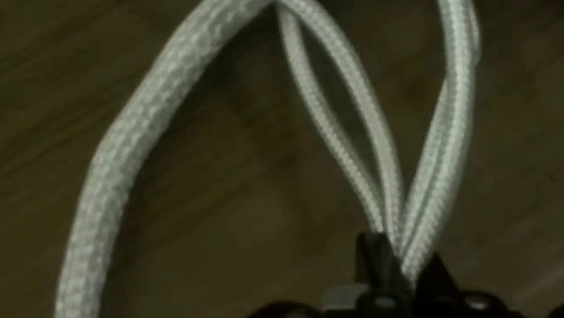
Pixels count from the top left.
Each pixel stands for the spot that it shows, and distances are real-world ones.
the spot at (435, 72) to the spot at (553, 114) dist ... 5 cm.
lens-to-spot at (229, 66) distance ... 21 cm.
measured distance the spot at (229, 66) to the spot at (5, 313) ... 11 cm.
the spot at (5, 313) depth value ... 21 cm.
the spot at (205, 290) depth ... 22 cm.
lens-to-spot at (435, 72) distance ... 22 cm.
the spot at (101, 30) range from camera ... 20 cm.
the spot at (553, 114) z-depth ... 23 cm.
